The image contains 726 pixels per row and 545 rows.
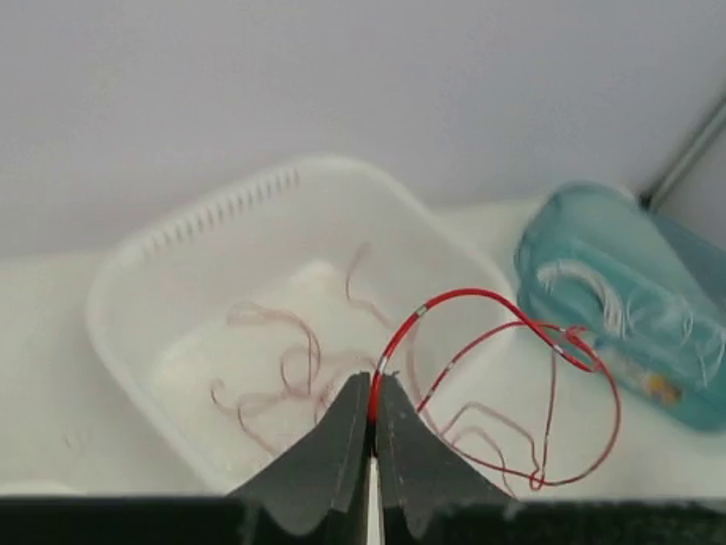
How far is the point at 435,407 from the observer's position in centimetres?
53.6

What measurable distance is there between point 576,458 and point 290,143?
0.459m

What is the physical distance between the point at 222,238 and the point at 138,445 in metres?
0.210

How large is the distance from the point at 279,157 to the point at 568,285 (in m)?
0.411

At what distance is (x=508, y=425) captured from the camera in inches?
26.32

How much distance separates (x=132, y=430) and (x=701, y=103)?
850 millimetres

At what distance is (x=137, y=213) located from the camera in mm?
675

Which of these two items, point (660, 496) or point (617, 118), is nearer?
point (660, 496)

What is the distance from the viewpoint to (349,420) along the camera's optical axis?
0.356 feet

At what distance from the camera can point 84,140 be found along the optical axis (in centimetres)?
58.3

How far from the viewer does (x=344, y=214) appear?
27.40 inches

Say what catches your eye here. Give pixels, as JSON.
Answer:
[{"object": "thin red cable", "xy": [503, 322]}]

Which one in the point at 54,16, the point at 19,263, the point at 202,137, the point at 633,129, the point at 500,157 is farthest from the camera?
the point at 633,129

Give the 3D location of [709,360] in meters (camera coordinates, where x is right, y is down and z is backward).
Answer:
(0.443, 0.112, -0.774)

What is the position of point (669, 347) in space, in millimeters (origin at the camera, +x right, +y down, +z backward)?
(396, 97, -784)

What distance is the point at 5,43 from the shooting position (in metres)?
0.491

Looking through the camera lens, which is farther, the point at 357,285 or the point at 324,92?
the point at 357,285

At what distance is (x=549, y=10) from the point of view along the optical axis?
2.136 ft
